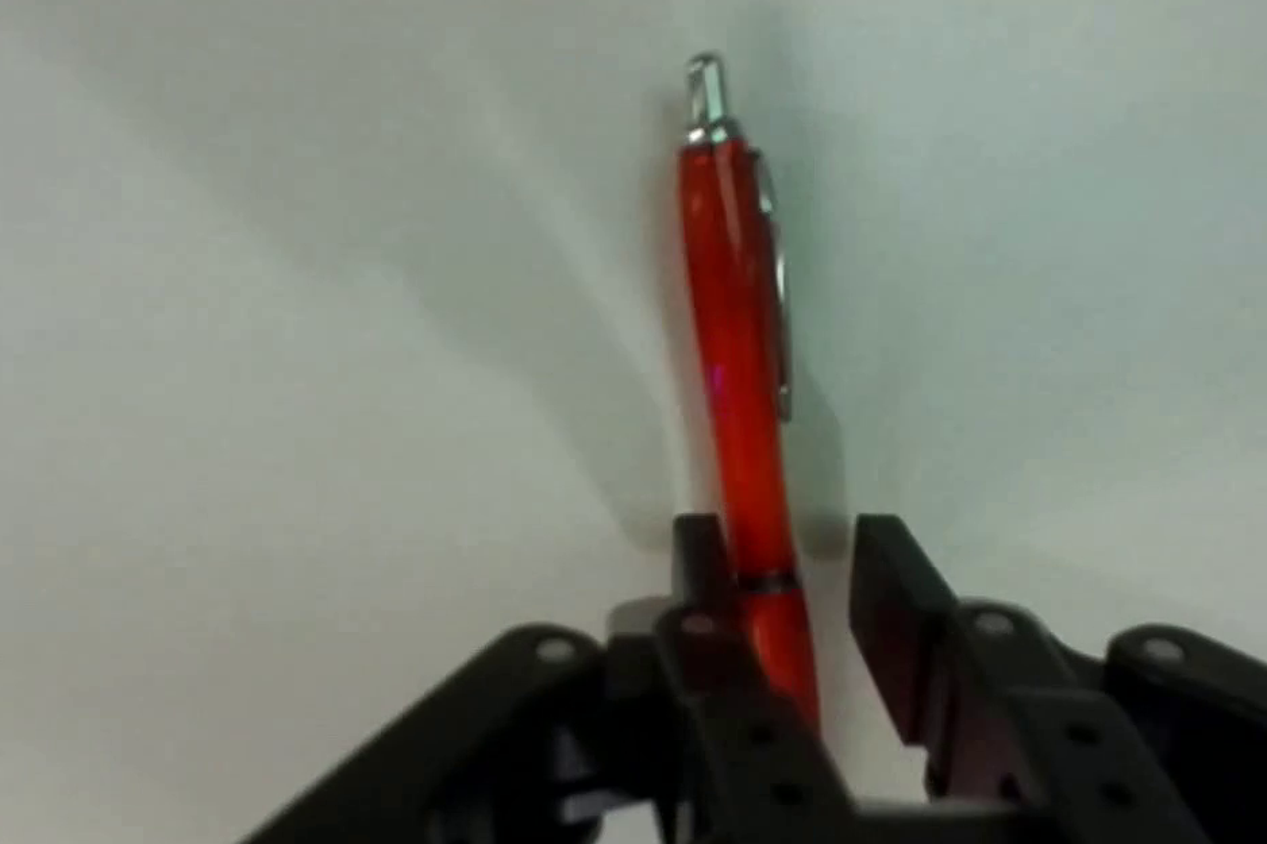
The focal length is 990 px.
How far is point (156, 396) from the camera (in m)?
0.170
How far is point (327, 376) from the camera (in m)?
0.170
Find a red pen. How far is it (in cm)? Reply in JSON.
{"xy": [726, 201], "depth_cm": 14.6}
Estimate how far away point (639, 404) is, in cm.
17.2
